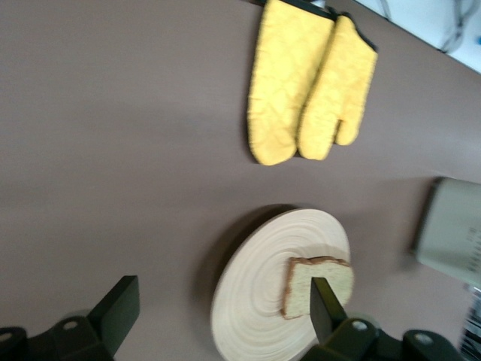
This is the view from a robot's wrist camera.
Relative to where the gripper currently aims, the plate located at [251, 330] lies 24 millimetres right and 219 millimetres down.
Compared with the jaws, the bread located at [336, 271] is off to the right.
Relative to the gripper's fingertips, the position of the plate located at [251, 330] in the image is lower.
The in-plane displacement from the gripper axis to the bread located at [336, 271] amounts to 186 millimetres right and 136 millimetres down.
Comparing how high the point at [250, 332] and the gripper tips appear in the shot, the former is lower.
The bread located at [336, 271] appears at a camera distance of 550 millimetres.
